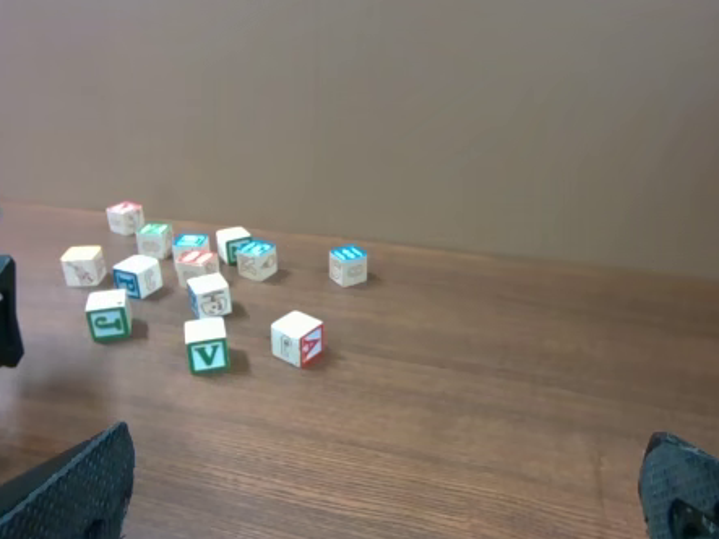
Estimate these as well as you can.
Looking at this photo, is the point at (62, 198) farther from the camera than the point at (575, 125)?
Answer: Yes.
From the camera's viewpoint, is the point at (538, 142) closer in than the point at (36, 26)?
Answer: Yes.
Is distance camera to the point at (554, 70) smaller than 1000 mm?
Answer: Yes.
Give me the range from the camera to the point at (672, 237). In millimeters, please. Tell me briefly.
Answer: Estimated at 544 mm.
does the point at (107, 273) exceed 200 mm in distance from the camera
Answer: Yes.
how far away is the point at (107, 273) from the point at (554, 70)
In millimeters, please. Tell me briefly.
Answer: Approximately 491 mm.
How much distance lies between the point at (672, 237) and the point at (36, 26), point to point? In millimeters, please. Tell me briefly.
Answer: About 755 mm, straight-line.
